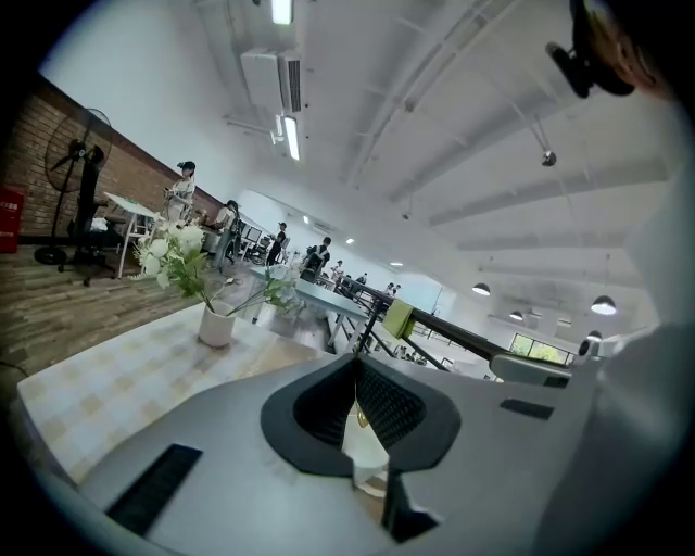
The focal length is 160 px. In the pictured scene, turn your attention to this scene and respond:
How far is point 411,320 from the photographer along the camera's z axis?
1185mm

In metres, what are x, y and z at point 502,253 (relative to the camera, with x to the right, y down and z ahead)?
(4.290, -0.614, 3.652)

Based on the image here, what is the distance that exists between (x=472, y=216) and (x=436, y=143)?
82.72 inches

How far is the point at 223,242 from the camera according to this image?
2.86 m

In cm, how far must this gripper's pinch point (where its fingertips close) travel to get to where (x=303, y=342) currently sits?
211.8

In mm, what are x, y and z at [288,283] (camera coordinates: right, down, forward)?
(-161, 23, 411)

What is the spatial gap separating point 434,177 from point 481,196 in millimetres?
1146

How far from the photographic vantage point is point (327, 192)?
4029 mm

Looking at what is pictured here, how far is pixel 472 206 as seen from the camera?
10.219 ft

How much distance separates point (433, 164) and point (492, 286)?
4.92m

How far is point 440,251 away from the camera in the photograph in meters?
4.68

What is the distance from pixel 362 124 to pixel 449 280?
482.3 centimetres

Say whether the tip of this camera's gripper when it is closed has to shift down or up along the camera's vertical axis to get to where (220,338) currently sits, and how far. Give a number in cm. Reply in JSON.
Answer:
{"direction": "down", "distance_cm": 10.0}

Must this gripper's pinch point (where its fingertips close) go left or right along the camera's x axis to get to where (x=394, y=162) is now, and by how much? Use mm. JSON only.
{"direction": "right", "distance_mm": 891}

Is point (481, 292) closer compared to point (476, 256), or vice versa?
point (481, 292)

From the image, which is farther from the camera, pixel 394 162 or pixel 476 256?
pixel 476 256

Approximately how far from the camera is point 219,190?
2918 millimetres

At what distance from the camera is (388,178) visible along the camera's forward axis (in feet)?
11.41

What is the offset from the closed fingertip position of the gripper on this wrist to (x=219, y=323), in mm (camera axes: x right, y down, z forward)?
(-313, 59, 208)

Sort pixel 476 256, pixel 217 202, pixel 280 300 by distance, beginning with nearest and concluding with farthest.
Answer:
pixel 280 300 < pixel 217 202 < pixel 476 256

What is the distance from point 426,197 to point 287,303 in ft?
13.96

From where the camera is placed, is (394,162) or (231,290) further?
(394,162)

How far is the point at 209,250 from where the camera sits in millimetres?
3543

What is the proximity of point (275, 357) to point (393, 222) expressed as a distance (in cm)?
455.6

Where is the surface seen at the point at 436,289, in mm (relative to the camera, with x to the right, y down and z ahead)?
(2836, 470, 5079)

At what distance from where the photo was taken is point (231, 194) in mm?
3387

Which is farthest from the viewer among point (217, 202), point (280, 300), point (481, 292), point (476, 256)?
point (476, 256)
